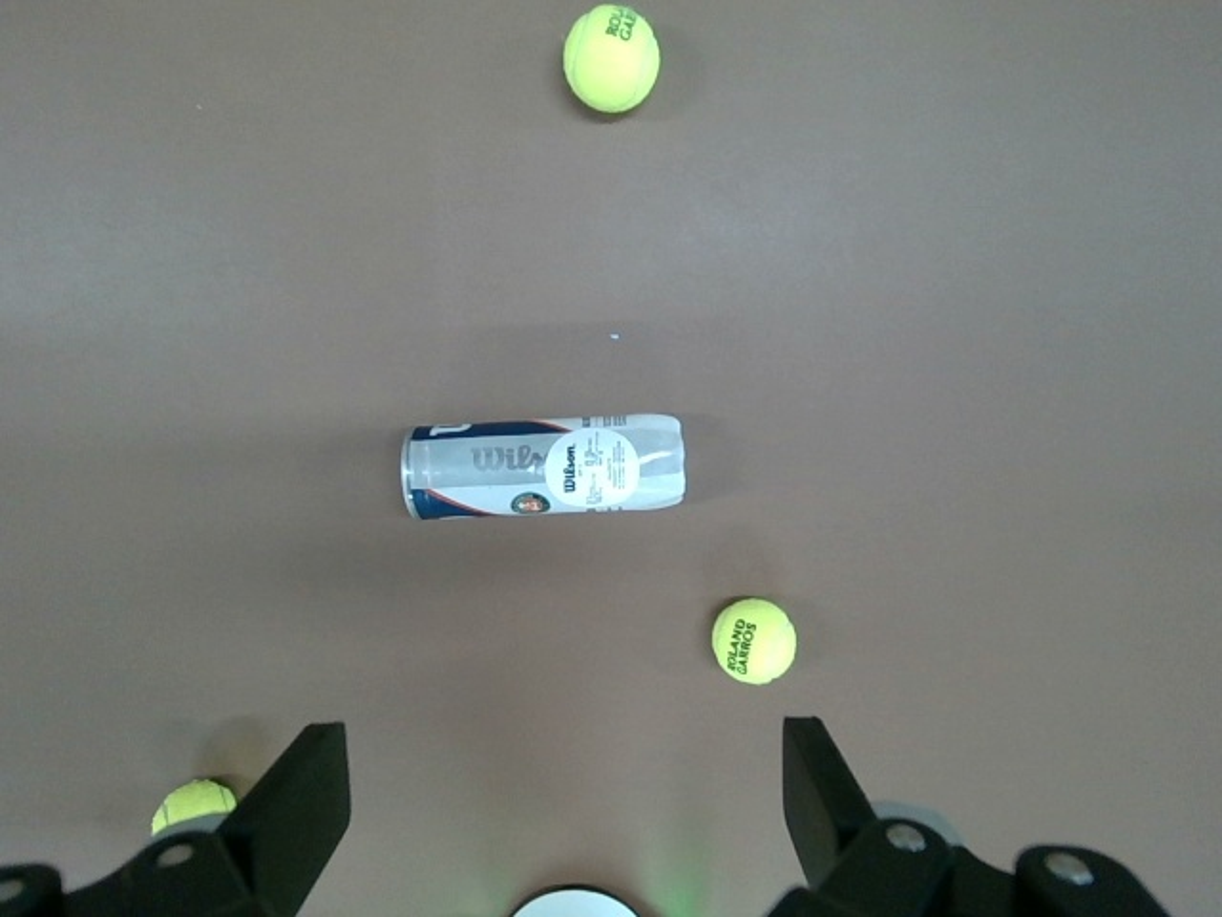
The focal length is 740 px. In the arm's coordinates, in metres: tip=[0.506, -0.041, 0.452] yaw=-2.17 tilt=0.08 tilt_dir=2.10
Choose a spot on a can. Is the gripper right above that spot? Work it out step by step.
Can: at (608, 463)
Where the gripper would land: (613, 443)
Gap right in the picture ≈ -0.003 m
Gap up in the picture ≈ -0.014 m
Picture right, in the arm's axes = (cos(yaw), sin(yaw)) = (cos(-2.17), sin(-2.17)) = (-0.564, -0.826)
Picture up, in the arm's axes = (-sin(yaw), cos(yaw)) = (0.826, -0.564)
Move = gap right * picture right + gap up * picture up = -0.003 * (-0.564, -0.826) + (-0.014) * (0.826, -0.564) = (-0.010, 0.010) m
Goal = tip + move = (0.506, -0.041) + (-0.010, 0.010) = (0.496, -0.031) m
Length of the move = sqrt((-0.010)^2 + 0.010^2) = 0.014 m
Lined up (within 0.02 m)? 0.014 < 0.02, so yes
